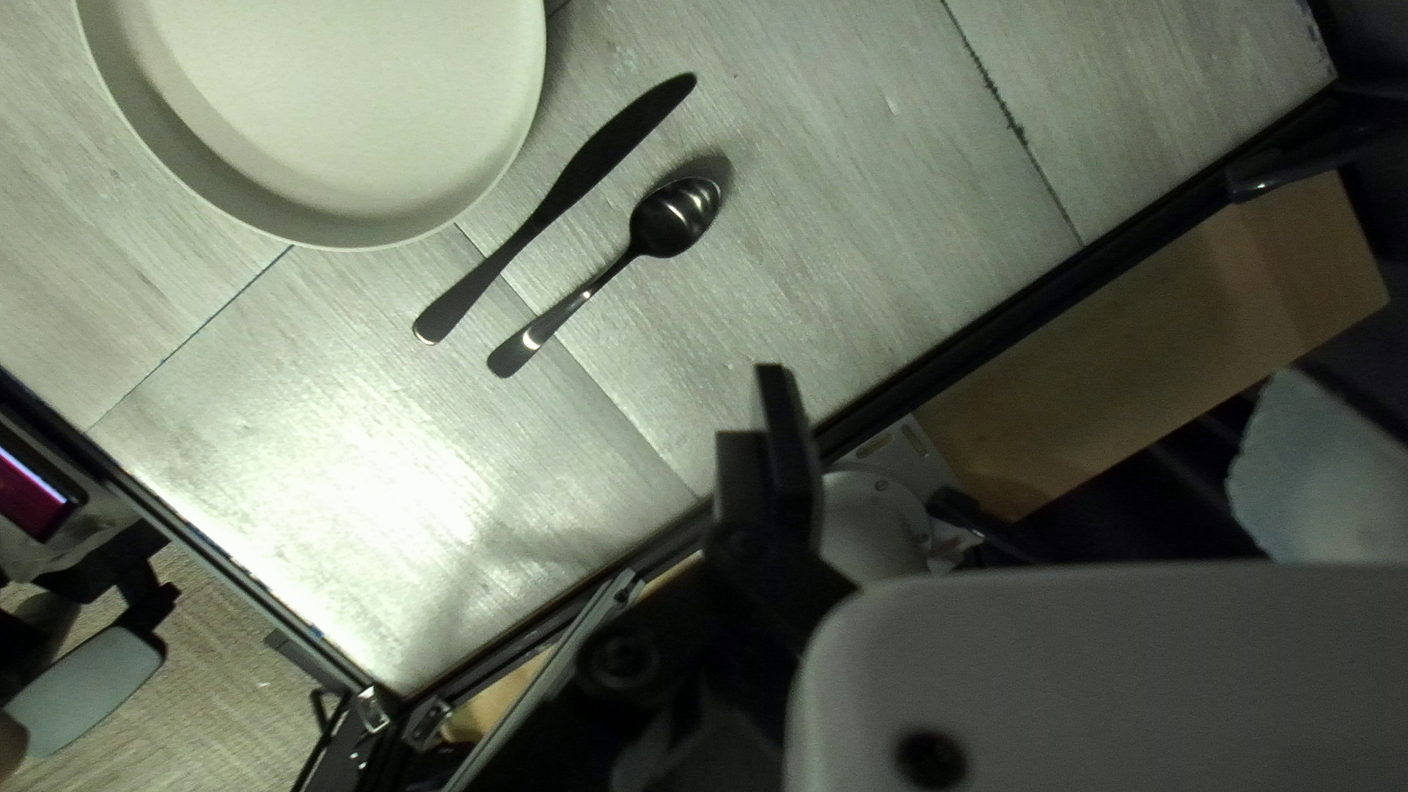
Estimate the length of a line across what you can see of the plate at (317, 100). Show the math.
Real span: about 22.7 cm
Opposite edges: (130, 124), (530, 124)
Apparent span = 530 - 130 = 400 px
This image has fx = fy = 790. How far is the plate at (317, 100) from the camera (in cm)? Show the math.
Distance from the camera = focal length * real span / apparent span = 790 * 22.7 / 400 = 44.8 cm
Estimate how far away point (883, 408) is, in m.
0.539
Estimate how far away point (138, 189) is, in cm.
48.5
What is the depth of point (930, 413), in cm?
55.3
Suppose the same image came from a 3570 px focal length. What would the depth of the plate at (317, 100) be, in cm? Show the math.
Distance from the camera = focal length * real span / apparent span = 3570 * 22.7 / 400 = 202.6 cm
